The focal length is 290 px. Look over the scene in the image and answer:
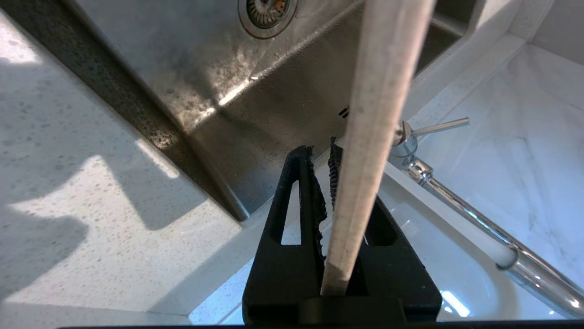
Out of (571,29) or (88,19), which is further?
(571,29)

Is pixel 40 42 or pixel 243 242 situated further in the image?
pixel 243 242

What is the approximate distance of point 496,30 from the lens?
0.550 metres

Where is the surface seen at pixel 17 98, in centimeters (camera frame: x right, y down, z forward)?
(-14.1, -3.3, 15.0)

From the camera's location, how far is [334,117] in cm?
47.5

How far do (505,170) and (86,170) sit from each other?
1.874ft

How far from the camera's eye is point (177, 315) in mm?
439

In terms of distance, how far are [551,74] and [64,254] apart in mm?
787

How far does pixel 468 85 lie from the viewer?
56.6 centimetres

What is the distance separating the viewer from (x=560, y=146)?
0.484 m

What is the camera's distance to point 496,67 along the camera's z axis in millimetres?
577

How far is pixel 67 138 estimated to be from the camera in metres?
0.178

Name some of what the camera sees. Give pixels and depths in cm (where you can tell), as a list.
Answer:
- faucet lever [440, 125]: 39.9 cm
- sink drain [267, 9]

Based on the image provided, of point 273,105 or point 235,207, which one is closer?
point 235,207

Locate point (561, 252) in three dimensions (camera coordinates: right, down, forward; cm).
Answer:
(38.5, 12.7, 41.3)

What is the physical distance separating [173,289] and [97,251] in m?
0.154

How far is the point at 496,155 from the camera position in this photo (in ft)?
1.633

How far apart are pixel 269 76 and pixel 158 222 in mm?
345
